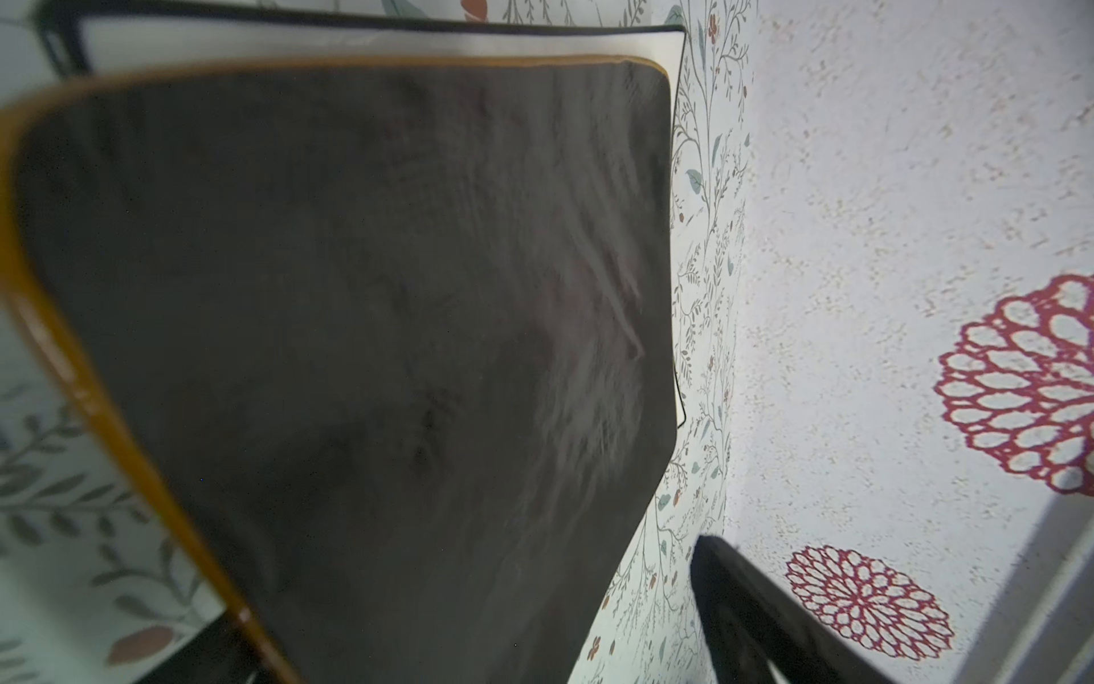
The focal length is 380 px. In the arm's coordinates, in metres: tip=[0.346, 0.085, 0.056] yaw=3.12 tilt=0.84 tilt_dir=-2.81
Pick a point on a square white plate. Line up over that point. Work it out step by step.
Square white plate: pixel (355, 41)
Going straight down, the gripper lands at: (395, 476)
Offset right in the image ≈ -0.012 m
Offset up in the image ≈ 0.113 m
Image right, in the arm's axes = (cos(yaw), sin(yaw)) = (cos(3.12), sin(3.12)) = (-1.000, 0.022)
Image up, in the arm's axes = (-sin(yaw), cos(yaw)) = (-0.022, -1.000)
Move = offset right × image right + offset up × image up = -0.012 × (-1.000, 0.022) + 0.113 × (-0.022, -1.000) = (0.010, -0.113) m
New position = tip + move = (0.346, 0.085) + (0.010, -0.113) = (0.356, -0.028) m
Distance to move = √(0.010² + (-0.113)²) = 0.113 m
Lined up before moving (within 0.02 m)? 0.113 ≥ 0.02, so no
